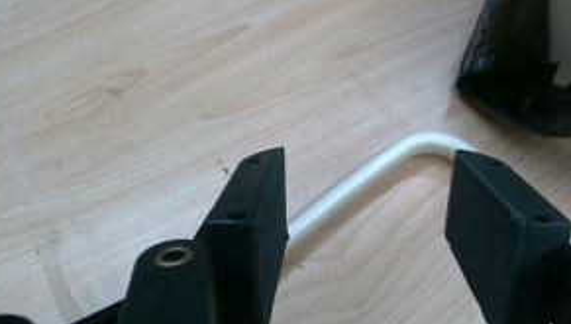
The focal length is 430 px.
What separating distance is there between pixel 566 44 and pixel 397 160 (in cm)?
10.5

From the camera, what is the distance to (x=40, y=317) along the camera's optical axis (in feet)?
0.673

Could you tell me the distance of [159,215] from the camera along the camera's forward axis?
225 millimetres

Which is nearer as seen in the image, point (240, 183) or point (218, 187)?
point (240, 183)

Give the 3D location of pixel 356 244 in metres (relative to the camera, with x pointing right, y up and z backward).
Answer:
(0.035, -0.041, -0.209)

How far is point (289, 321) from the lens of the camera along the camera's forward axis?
0.194 m

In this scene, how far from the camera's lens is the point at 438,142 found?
21.5cm

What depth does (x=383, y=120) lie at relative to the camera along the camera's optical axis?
0.791ft

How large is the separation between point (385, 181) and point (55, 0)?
0.254 m

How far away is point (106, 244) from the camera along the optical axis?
0.720ft

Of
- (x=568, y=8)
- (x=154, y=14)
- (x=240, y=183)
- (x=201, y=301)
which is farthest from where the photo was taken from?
(x=154, y=14)

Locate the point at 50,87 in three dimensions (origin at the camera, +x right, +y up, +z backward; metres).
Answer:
(-0.140, 0.044, -0.271)

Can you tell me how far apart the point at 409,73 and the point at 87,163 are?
191mm

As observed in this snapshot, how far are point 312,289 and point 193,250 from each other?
0.448ft

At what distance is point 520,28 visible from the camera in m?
0.223

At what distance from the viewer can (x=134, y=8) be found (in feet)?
0.980

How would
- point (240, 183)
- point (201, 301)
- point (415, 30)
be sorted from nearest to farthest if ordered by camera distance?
point (201, 301) → point (240, 183) → point (415, 30)

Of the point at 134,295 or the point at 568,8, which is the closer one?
the point at 134,295

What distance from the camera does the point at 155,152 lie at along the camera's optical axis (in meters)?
0.243

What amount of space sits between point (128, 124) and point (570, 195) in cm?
24.6

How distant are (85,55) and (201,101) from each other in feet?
0.277

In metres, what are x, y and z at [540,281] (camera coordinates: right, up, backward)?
(0.046, -0.022, -0.071)

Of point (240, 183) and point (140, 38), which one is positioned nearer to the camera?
point (240, 183)
